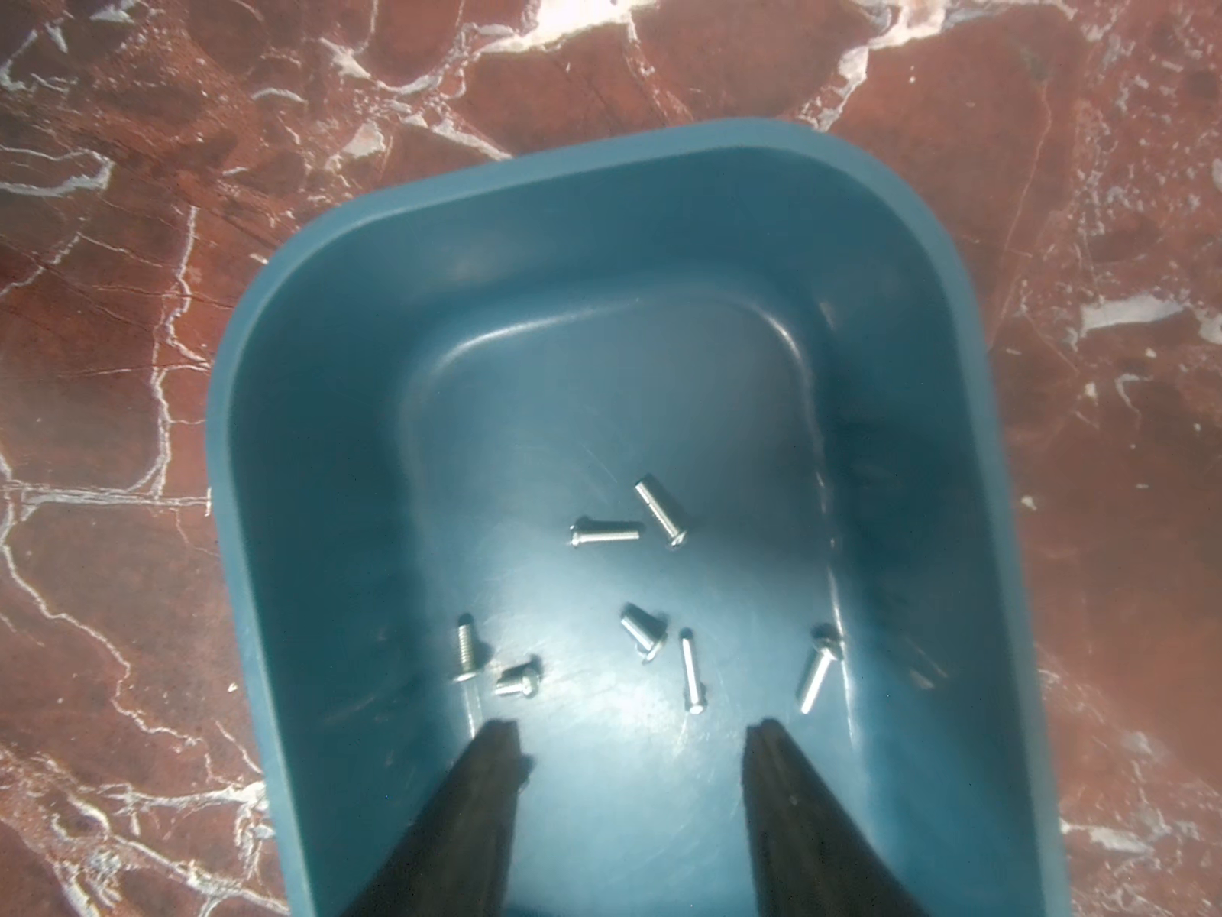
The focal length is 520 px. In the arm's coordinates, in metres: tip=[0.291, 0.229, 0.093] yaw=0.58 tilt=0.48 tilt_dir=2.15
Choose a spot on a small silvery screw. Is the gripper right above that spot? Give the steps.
Small silvery screw: pixel (664, 510)
Spot straight below the gripper: (632, 619)
Offset right in the image ≈ 0.009 m
Offset up in the image ≈ 0.034 m
Image right, in the arm's axes = (cos(yaw), sin(yaw)) = (cos(0.58), sin(0.58)) = (0.836, 0.548)
Image up, in the arm's axes = (-sin(yaw), cos(yaw)) = (-0.548, 0.836)
Move = offset right × image right + offset up × image up = 0.009 × (0.836, 0.548) + 0.034 × (-0.548, 0.836) = (-0.011, 0.033) m
Goal = tip + move = (0.291, 0.229) + (-0.011, 0.033) = (0.280, 0.262) m
Length of the move = √((-0.011)² + 0.033²) = 0.035 m
Lined up (within 0.02 m)? 0.035 ≥ 0.02, so no
